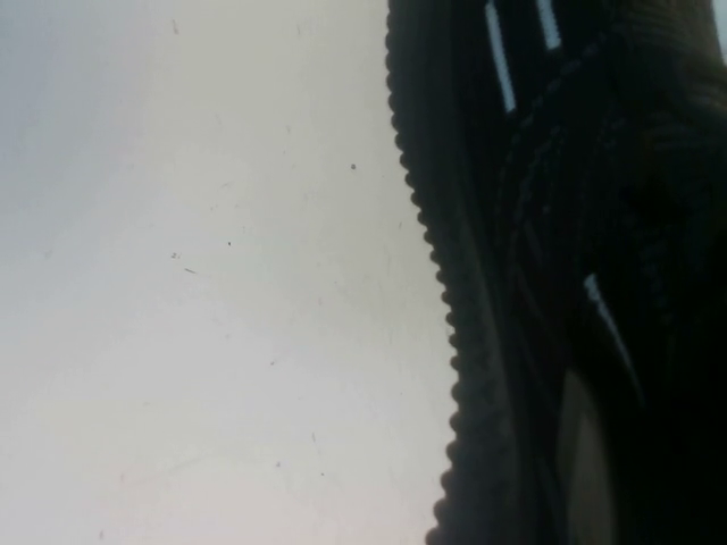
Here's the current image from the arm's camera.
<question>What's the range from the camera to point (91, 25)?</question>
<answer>Approximately 0.376 m.</answer>
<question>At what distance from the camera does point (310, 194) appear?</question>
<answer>0.408 m from the camera.</answer>
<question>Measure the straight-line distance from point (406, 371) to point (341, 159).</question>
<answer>0.136 m or so.</answer>
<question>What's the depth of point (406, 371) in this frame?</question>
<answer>That's 0.409 m.</answer>
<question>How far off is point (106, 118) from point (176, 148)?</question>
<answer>Best guess: 0.039 m.</answer>
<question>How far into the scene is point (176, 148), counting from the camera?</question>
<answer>About 0.381 m.</answer>
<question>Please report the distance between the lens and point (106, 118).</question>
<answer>Around 0.368 m.</answer>
